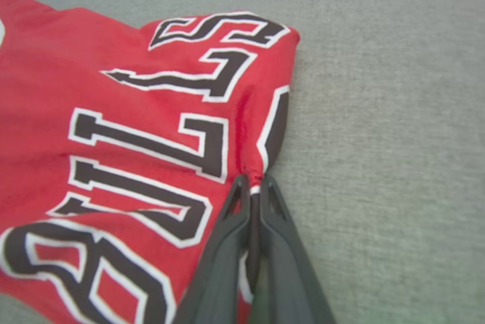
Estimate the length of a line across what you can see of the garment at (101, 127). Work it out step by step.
Actual span ≈ 13.1 cm
Opposite edges: (35, 307), (138, 29)
Apparent span = √((138 − 35)² + (307 − 29)²) = 296 px
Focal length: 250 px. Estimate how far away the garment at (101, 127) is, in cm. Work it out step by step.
Distance from the camera = focal length × actual span ÷ apparent span = 250 × 13.1 ÷ 296 = 11.1 cm
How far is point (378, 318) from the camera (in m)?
0.074
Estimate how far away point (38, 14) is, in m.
0.140
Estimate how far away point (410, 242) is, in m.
0.082
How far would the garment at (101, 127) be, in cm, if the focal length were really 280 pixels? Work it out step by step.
Distance from the camera = focal length × actual span ÷ apparent span = 280 × 13.1 ÷ 296 = 12.4 cm
